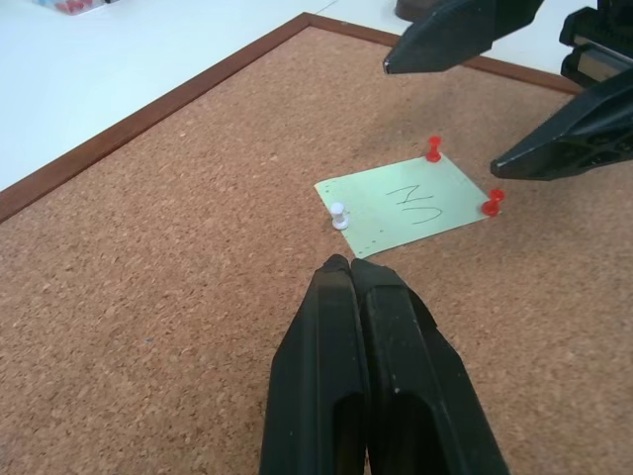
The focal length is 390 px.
### Give me the depth of the spot at pixel 256,340.
142 mm

### how far between the spot at pixel 62,325 and the spot at pixel 216,381
64 mm

### Which is closer to where the photo was taken from, the spot at pixel 151,430 or the spot at pixel 145,164?
the spot at pixel 151,430

### Which lies at the greater depth: the spot at pixel 216,381 or the spot at pixel 28,272?
the spot at pixel 28,272

### Checking: how far is the spot at pixel 62,325 from my camera right now?
145 mm

### How far away does the spot at pixel 587,419 sit from the point where this was shot?
126 mm

### How distant is the spot at pixel 256,340 from the spot at pixel 28,272?
102 mm

